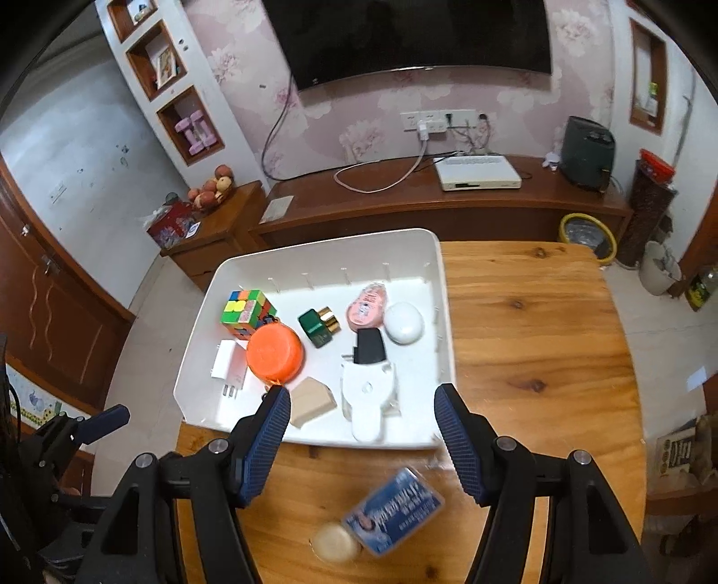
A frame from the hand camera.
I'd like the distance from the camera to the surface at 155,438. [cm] 106.4 cm
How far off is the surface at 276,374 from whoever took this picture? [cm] 31.1 cm
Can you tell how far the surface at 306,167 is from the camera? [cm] 123.3 cm
